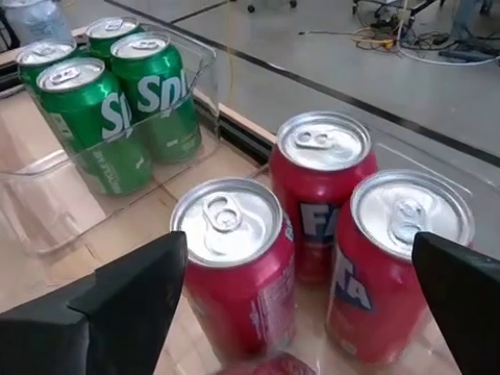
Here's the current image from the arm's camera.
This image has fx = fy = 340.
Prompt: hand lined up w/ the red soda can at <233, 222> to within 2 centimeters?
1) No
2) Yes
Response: 1

